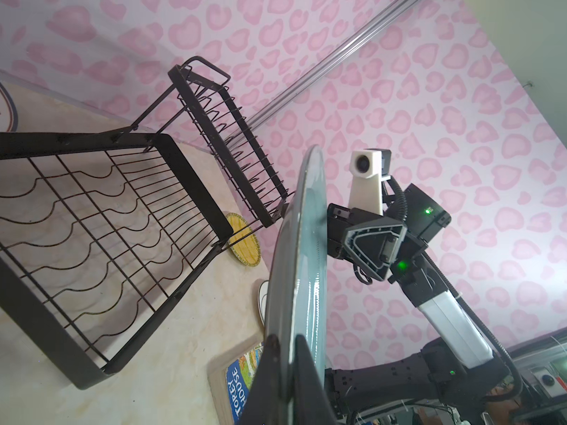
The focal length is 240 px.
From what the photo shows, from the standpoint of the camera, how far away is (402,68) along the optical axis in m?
0.771

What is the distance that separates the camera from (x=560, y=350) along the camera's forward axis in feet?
2.004

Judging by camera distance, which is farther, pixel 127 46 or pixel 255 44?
pixel 255 44

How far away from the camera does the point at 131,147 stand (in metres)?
0.505

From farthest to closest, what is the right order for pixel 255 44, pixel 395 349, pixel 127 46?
pixel 395 349 → pixel 255 44 → pixel 127 46

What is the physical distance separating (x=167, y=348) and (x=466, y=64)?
1031mm

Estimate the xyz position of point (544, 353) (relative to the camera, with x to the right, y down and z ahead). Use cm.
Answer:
(68.1, 34.4, 61.8)

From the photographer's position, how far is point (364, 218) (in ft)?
0.962

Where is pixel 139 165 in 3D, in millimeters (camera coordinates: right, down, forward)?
(-313, -96, 520)

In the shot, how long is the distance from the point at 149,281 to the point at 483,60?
102.4 centimetres

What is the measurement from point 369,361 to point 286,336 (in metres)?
0.906

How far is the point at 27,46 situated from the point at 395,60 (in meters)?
0.898

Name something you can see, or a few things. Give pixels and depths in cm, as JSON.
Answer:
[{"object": "dish rack", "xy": [27, 146], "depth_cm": 31.2}]

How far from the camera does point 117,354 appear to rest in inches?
12.15

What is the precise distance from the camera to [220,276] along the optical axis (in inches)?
24.00

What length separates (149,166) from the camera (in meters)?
0.544

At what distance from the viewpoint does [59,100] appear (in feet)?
1.467

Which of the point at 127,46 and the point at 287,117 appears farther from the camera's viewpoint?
the point at 287,117
